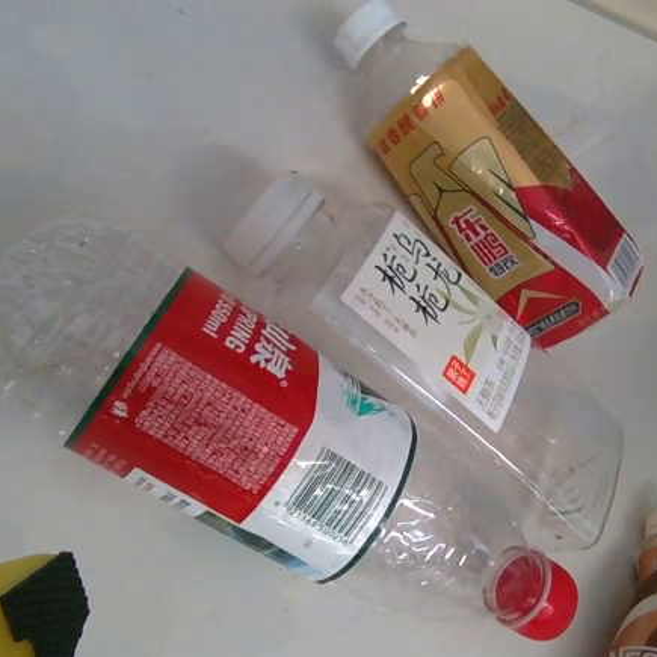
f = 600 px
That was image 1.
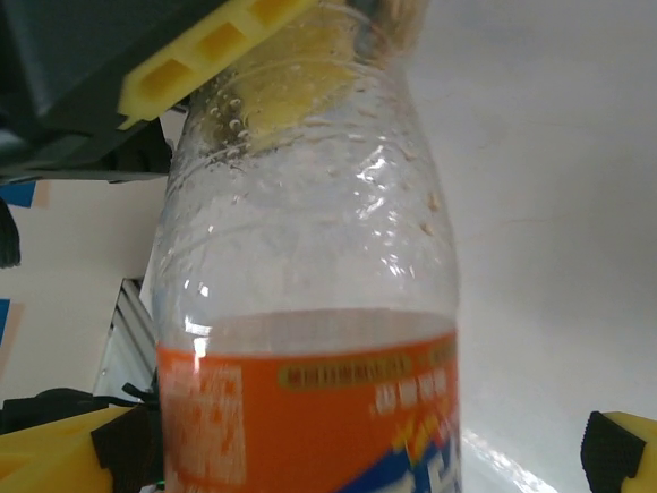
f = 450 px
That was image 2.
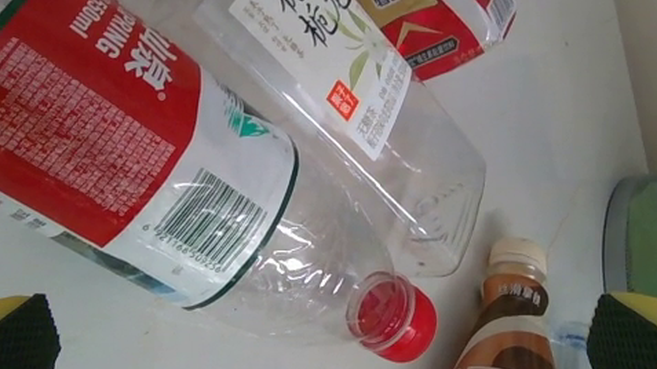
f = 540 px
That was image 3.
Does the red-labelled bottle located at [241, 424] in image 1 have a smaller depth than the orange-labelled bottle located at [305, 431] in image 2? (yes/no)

No

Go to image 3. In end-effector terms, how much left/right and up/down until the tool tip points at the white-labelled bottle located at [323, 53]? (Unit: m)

Right 0.003 m, up 0.008 m

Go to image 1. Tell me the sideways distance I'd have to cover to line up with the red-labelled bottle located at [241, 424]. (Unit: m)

Left 0.036 m

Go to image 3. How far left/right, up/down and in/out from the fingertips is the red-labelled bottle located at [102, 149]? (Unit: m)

Left 0.053 m, up 0.008 m, forward 0.047 m

